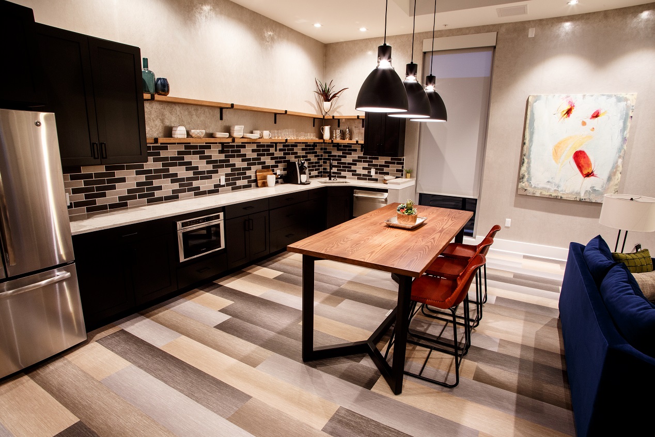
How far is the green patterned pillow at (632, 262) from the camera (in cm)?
284.4
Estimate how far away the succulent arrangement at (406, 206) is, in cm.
325.0
